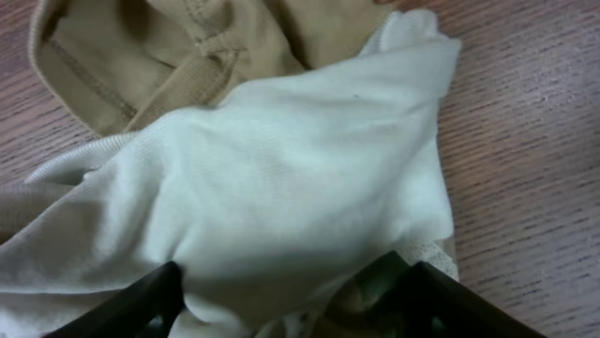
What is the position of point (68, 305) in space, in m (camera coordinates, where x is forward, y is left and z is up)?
(0.086, 0.066, -0.039)

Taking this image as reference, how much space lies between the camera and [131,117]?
0.10m

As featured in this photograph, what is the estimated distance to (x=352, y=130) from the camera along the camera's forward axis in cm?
7.4

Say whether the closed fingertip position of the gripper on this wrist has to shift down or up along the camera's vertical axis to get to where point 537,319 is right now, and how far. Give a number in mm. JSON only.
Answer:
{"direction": "down", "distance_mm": 18}

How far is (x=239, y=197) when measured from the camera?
79 mm

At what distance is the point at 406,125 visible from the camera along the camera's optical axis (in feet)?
0.25

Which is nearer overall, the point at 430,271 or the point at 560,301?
the point at 430,271

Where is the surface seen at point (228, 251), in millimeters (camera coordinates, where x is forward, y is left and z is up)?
(83, 20, -22)

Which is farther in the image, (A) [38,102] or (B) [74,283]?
(A) [38,102]

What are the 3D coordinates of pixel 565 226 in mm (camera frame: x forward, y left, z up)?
(101, -89, -19)

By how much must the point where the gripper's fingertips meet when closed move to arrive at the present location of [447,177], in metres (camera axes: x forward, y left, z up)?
(0.006, -0.050, 0.031)

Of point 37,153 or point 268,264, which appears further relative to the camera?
point 37,153

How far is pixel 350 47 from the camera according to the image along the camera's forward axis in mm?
89

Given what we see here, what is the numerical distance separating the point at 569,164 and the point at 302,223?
0.09 meters

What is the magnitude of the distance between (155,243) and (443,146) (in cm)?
9.4

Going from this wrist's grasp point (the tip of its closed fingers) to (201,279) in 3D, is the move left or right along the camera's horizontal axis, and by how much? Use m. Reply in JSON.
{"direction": "left", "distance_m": 0.027}

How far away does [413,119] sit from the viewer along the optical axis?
76 millimetres

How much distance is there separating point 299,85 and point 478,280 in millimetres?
91

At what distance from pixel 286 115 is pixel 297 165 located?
13 millimetres

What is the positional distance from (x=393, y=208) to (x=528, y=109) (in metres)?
0.06

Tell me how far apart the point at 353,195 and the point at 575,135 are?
0.08 meters

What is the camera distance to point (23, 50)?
10.5 centimetres

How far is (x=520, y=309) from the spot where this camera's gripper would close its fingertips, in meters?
0.08

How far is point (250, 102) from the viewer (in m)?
0.07

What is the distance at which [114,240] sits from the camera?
0.08 m
